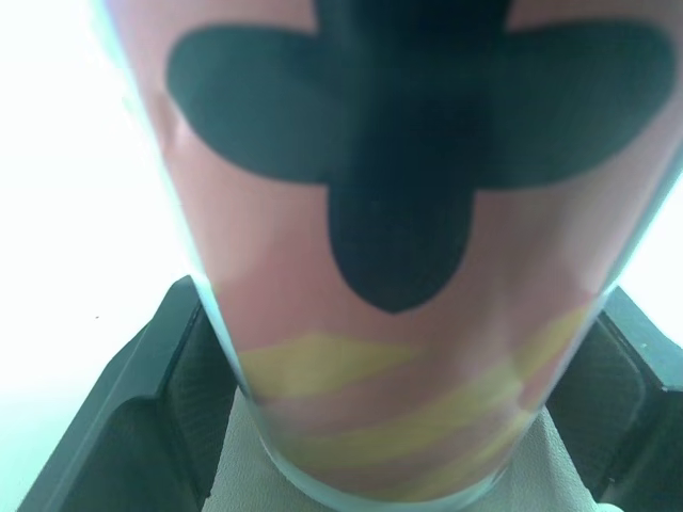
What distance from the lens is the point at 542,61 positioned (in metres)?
0.037

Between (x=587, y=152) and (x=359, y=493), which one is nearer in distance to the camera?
(x=587, y=152)

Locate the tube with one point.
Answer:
(396, 267)

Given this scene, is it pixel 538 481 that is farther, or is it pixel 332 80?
pixel 538 481

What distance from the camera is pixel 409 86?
38 mm

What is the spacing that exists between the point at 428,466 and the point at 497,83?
2.08 inches

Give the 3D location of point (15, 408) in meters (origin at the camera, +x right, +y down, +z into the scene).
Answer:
(-0.071, 0.033, 0.089)

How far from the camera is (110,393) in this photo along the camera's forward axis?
5.5cm

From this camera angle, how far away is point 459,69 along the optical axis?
0.123 ft

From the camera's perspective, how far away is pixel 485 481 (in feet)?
0.232

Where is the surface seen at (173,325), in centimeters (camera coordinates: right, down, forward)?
(-2.5, 1.0, 6.2)

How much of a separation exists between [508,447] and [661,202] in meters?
0.044

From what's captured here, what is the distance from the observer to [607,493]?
6.3 cm

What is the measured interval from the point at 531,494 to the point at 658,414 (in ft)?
0.099

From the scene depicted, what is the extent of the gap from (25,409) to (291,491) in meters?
0.062

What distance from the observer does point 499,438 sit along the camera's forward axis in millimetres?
64

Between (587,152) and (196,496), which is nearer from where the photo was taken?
(587,152)

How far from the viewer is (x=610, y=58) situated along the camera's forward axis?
1.48 inches
